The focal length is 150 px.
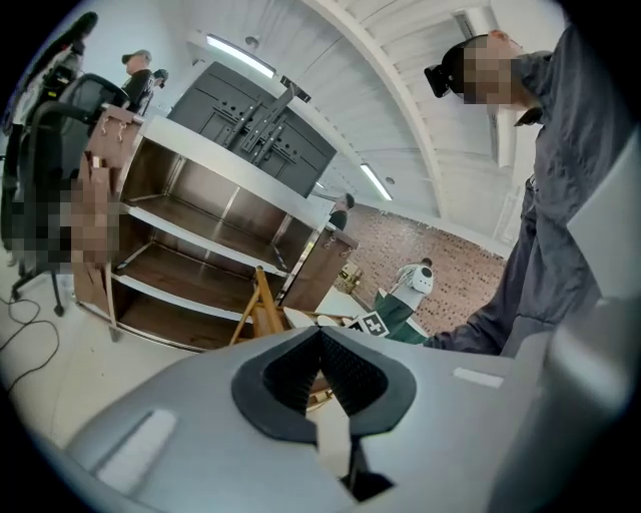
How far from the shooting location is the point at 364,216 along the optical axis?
4.491 metres

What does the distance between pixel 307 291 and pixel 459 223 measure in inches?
146.63

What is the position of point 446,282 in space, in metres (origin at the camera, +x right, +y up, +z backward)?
(2.451, -0.529, -2.445)

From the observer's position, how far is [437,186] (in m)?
2.056

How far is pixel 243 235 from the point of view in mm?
770

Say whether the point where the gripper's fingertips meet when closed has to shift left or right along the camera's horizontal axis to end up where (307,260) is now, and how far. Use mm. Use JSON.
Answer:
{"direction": "left", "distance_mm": 66}

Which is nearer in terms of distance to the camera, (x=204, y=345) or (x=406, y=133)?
(x=204, y=345)

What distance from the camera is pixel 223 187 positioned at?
712 mm

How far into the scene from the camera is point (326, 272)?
2.525 feet

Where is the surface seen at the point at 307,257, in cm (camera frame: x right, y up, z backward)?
(-5.8, -0.8, -66.3)

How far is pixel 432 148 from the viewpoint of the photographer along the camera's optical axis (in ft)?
5.237

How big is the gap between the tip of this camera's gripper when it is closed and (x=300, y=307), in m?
0.729

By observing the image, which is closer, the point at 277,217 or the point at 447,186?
the point at 277,217

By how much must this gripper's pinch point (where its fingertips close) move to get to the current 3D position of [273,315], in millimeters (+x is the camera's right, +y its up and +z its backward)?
(-124, -94, -238)

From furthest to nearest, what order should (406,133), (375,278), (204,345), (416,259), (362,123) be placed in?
1. (375,278)
2. (416,259)
3. (362,123)
4. (406,133)
5. (204,345)

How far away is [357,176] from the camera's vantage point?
402.4 centimetres

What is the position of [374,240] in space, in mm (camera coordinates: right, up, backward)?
(1440, 386, -3963)

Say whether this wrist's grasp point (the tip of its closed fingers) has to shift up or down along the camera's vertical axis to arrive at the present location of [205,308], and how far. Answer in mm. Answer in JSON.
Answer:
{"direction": "down", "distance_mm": 180}

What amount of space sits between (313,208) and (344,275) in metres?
3.364

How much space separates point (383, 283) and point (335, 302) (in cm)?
127.6

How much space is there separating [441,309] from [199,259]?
3563 millimetres

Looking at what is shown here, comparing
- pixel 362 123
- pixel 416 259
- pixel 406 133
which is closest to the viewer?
pixel 406 133

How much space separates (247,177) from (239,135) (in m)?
0.641

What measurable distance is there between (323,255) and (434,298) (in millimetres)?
2972

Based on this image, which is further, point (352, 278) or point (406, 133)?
point (352, 278)

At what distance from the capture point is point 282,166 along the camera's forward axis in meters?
0.985

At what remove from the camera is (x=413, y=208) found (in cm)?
337.0
